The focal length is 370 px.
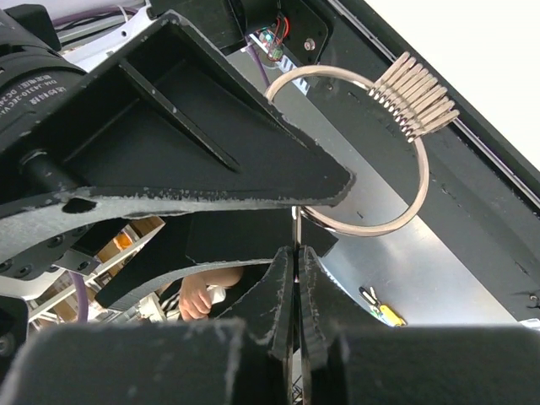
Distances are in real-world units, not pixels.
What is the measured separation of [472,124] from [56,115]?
35.4 centimetres

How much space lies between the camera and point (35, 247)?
14.3cm

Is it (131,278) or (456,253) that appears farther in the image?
(456,253)

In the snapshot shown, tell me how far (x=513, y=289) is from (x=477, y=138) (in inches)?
7.88

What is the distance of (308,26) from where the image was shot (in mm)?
426

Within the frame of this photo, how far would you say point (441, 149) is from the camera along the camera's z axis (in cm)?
38.4

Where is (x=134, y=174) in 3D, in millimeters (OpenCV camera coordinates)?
(-43, -9, 121)

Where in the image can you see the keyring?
(423,173)

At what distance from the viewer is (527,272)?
38.6 centimetres

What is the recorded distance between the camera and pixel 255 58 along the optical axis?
21.27 inches

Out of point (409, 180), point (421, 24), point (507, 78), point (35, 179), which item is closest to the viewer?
point (35, 179)

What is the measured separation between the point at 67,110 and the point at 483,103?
335 millimetres

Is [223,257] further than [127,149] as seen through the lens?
Yes

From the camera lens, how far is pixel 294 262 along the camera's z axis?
120mm

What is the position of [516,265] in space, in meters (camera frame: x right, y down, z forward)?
(0.283, 0.072, 0.391)

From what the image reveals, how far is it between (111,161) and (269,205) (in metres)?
0.05

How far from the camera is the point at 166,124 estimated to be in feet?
0.42

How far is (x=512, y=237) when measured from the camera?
376 millimetres
